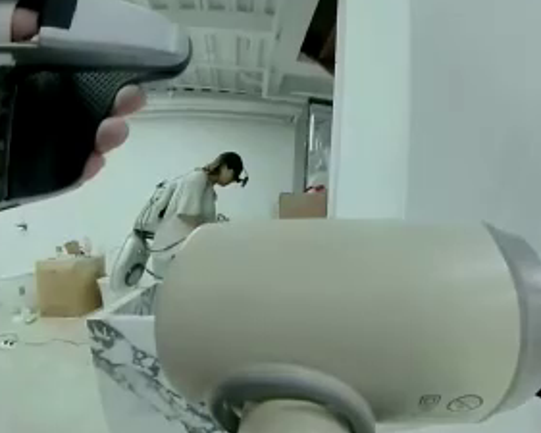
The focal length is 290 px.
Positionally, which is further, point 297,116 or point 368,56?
point 297,116

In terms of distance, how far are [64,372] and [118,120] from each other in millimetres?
2610

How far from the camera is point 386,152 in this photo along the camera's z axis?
0.31 meters

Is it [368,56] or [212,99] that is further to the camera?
[212,99]

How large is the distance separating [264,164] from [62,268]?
2837 millimetres

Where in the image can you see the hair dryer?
(349, 318)

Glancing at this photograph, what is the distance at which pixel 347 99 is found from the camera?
0.45 meters

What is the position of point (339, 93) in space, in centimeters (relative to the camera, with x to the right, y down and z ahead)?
(11.1, -21.3, 49.6)

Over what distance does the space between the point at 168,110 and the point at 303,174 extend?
2513mm

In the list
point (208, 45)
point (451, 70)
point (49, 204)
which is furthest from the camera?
point (49, 204)

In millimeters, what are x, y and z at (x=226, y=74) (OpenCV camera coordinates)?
(-550, -1742, 3620)

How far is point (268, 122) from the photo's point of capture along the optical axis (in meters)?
4.13

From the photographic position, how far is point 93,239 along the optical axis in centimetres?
374.8

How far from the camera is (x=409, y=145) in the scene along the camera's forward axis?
0.27 metres

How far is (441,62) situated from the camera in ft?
0.91

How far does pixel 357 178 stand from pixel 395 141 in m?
0.10

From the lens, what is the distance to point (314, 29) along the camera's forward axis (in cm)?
248.7

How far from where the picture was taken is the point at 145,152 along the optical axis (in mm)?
3930
